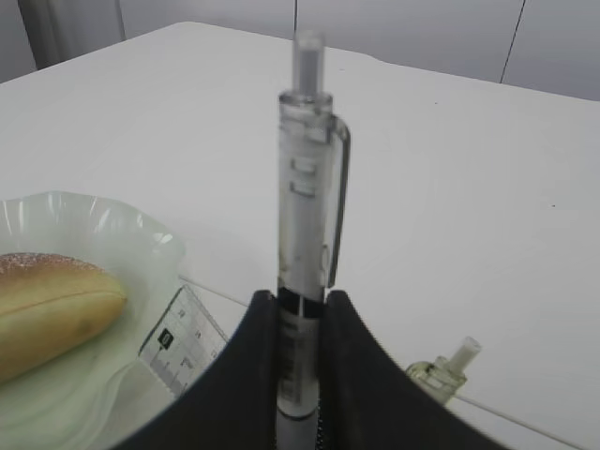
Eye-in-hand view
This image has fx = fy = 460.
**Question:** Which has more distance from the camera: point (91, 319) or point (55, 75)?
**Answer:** point (55, 75)

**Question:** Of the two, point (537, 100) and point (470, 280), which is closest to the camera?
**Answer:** point (470, 280)

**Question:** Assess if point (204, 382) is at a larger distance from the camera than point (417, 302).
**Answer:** no

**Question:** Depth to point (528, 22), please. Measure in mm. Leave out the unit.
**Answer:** 728

